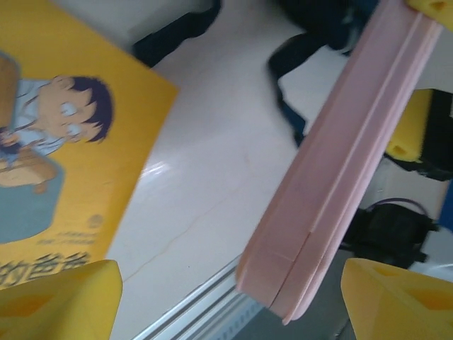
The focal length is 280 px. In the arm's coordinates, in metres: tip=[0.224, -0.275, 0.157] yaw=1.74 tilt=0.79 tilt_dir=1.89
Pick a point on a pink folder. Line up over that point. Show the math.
Pink folder: pixel (294, 242)
Spot straight below the gripper: (94, 180)
Error right in the picture ≈ 0.027 m
Error up in the picture ≈ 0.002 m
Picture right, in the arm's axes = (cos(yaw), sin(yaw)) = (cos(1.74), sin(1.74)) = (-0.168, 0.986)
Picture up, in the arm's axes = (-sin(yaw), cos(yaw)) = (-0.986, -0.168)
Move = error right · picture right + error up · picture up = 0.027 · (-0.168, 0.986) + 0.002 · (-0.986, -0.168) = (-0.007, 0.026) m
Target = tip + move = (0.224, -0.275) + (-0.007, 0.026) = (0.217, -0.249) m
Distance to move = √((-0.007)² + 0.026²) = 0.027 m
Lined up to begin with (within 0.02 m)? 0.027 ≥ 0.02, so no
